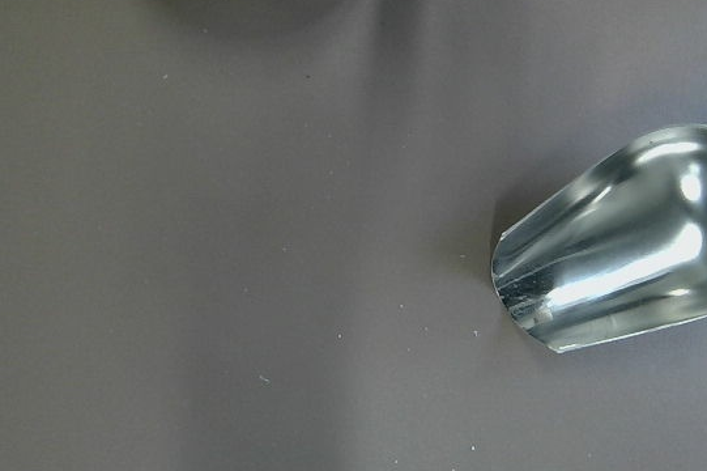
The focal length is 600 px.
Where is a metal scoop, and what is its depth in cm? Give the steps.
Position in the image: (641, 238)
Opposite edges: (646, 135), (693, 320)
Apparent size = sqrt((693 - 646)^2 + (320 - 135)^2) = 191 px
Physical size: about 9.9 cm
Depth = focal length * physical size / apparent size = 600 * 9.9 / 191 = 31.1 cm
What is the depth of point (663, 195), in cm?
31.0
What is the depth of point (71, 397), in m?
0.33
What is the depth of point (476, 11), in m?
0.34
